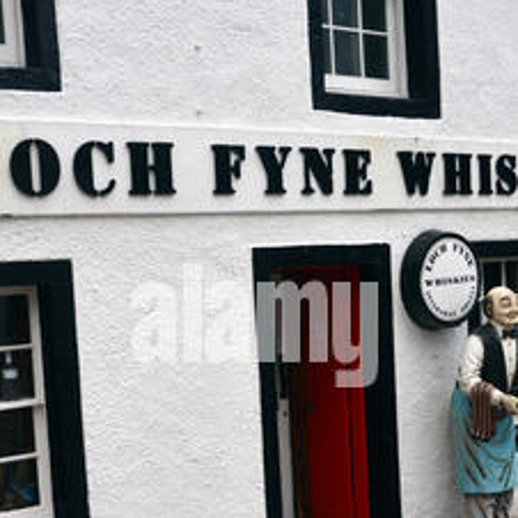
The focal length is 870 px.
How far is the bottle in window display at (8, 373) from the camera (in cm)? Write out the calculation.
Opposite edges: (8, 352), (11, 399)
Actual size: about 29.1 cm
Size in the image = sqrt((11 - 8)^2 + (399 - 352)^2) = 47 px
Distance = focal length * actual size / size in the image = 870 * 29.1 / 47 = 538.7 cm
